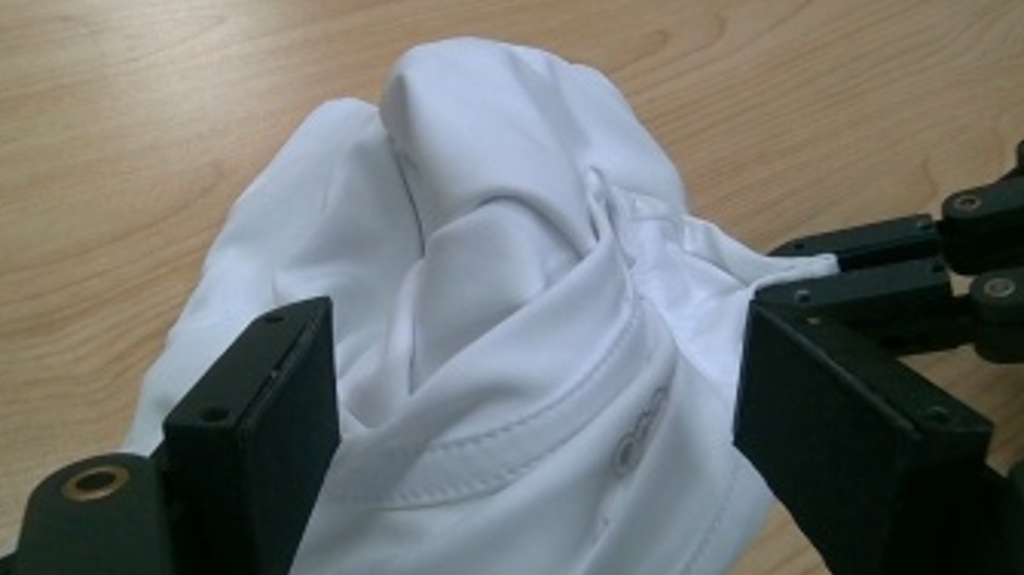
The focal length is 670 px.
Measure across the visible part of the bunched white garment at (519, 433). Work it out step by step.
True span ≈ 12.7 cm
Edges: (204, 275), (745, 546)
Apparent span = sqrt((745 - 204)^2 + (546 - 275)^2) = 605 px
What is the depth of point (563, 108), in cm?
17.6
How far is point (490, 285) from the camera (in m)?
0.122
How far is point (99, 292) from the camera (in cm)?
15.7
